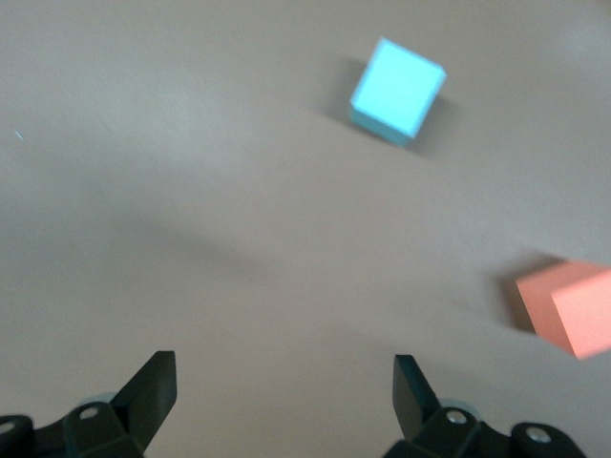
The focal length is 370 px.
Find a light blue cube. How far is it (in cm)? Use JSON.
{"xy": [399, 85], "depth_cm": 31.2}
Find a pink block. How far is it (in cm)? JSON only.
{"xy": [567, 296], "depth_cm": 30.5}
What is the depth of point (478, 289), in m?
0.378
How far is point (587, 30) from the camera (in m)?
0.356
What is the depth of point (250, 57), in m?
0.378
